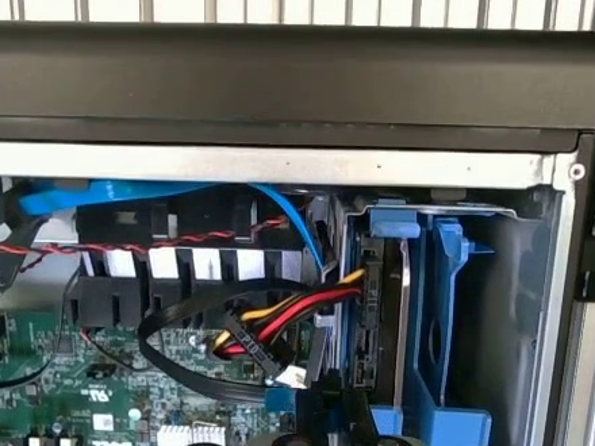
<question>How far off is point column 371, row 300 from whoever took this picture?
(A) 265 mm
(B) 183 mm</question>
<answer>B</answer>
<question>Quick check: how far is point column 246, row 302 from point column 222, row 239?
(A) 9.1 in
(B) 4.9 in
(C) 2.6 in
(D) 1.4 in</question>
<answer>D</answer>
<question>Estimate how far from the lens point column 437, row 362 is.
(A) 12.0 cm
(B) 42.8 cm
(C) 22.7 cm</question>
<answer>C</answer>
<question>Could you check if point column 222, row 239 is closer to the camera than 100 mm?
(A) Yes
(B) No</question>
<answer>B</answer>
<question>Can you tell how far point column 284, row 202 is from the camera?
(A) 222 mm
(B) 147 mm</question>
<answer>A</answer>
